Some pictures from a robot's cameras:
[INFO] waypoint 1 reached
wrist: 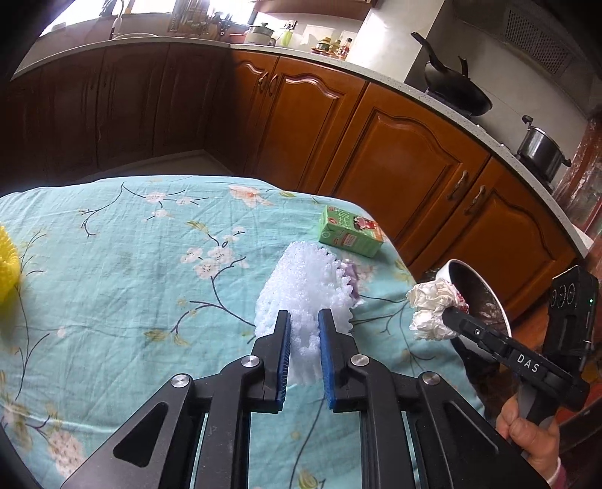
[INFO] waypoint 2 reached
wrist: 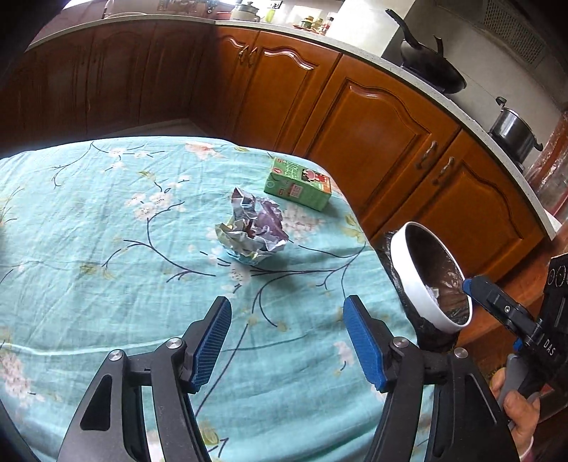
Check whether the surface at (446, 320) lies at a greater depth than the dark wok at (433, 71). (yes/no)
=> no
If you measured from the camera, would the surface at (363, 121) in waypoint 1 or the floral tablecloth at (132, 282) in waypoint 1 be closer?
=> the floral tablecloth at (132, 282) in waypoint 1
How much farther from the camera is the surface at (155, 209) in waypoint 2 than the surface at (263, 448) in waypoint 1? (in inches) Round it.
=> 3 in
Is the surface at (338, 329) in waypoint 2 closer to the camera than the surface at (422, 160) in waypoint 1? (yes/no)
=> yes
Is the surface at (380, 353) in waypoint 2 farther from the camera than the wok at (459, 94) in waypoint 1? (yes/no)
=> no
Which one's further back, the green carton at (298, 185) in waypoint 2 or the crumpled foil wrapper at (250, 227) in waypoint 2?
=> the green carton
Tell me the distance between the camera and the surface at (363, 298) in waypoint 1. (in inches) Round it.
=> 11 in
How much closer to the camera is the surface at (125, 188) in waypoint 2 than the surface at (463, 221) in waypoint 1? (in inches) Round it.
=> 14 in
